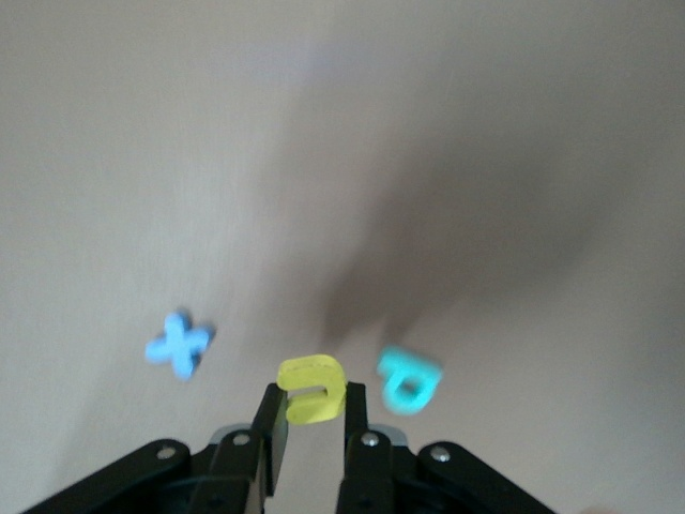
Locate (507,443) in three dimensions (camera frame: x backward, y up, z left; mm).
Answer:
(-218, -98, -86)

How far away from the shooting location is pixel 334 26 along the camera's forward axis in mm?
179

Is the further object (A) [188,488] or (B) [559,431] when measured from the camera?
(B) [559,431]

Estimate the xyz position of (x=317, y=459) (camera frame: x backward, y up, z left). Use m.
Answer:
(-0.216, -0.105, 0.015)

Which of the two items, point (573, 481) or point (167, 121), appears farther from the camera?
point (573, 481)

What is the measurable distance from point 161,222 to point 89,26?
0.088m

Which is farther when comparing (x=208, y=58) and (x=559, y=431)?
(x=559, y=431)

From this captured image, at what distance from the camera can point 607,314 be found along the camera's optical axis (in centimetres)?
20.7

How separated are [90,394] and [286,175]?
5.81 inches

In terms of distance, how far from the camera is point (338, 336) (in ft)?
0.671

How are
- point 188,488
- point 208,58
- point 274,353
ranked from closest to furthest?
point 188,488, point 208,58, point 274,353

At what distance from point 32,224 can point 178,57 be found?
0.337ft

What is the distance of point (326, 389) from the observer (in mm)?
152

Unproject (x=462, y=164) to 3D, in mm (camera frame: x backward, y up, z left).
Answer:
(-191, 44, -54)

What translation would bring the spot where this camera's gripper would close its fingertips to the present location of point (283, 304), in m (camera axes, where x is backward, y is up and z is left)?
(-0.037, 0.038, 0.019)

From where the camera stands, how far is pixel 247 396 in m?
0.208

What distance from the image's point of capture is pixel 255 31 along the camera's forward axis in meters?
0.178

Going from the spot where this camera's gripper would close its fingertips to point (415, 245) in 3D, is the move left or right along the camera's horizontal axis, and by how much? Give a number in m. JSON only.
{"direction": "right", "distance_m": 0.044}

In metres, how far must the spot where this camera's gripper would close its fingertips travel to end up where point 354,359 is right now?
0.047

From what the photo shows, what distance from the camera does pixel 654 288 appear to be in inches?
8.06

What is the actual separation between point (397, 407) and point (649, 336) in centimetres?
13.4

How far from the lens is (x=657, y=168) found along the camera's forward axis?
0.194 metres

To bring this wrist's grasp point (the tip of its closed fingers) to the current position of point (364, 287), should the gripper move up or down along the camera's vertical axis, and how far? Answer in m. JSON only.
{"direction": "up", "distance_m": 0.046}

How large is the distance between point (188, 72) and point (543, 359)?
218mm

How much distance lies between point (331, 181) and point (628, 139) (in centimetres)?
14.0

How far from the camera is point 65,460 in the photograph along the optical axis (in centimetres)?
21.2

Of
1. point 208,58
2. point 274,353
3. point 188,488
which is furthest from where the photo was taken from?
point 274,353
